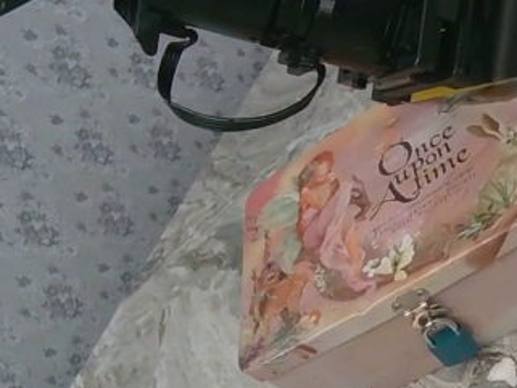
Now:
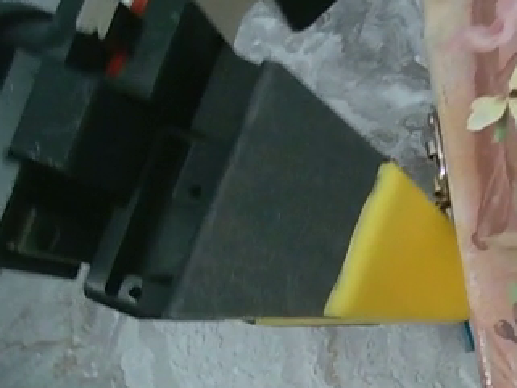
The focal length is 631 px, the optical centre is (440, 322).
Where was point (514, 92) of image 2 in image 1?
moved
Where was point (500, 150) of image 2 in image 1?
moved
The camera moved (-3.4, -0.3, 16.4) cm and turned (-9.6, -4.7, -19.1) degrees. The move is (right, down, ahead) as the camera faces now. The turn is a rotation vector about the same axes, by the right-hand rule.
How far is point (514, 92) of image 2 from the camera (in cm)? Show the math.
Same point in image 1: it moved, so can't triangulate
Estimated depth ≈ 12.6 cm
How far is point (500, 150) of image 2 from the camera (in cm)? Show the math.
Same point in image 1: it moved, so can't triangulate
Estimated depth ≈ 12.3 cm
